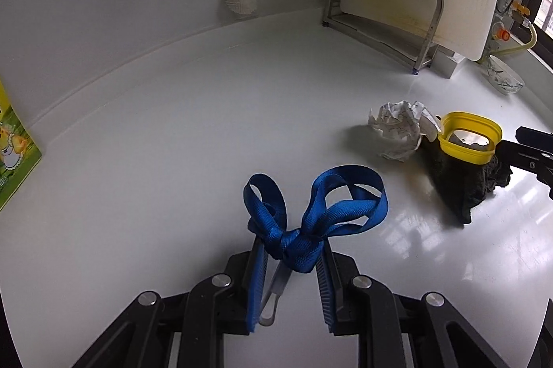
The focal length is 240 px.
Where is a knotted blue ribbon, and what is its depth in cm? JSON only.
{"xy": [298, 249], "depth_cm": 10.3}
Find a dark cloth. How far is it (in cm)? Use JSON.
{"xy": [462, 184], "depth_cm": 18.9}
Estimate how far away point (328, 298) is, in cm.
7.7
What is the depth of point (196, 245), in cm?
16.2
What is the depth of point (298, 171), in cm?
20.8
